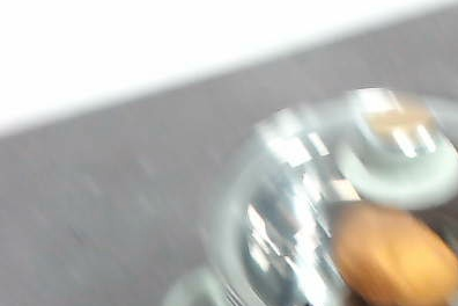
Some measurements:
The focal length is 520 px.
### What's the orange-brown potato @ x=392, y=259's width? Tell me briefly.
To fit around the orange-brown potato @ x=392, y=259, the fingers should spread 0.067 metres.

### How far from the camera would you say the orange-brown potato @ x=392, y=259 is? Tell me briefly.
Along the camera's viewing axis, the orange-brown potato @ x=392, y=259 is 0.346 metres out.

### real length of the orange-brown potato @ x=392, y=259? Tell me briefly.
The length of the orange-brown potato @ x=392, y=259 is about 0.096 metres.

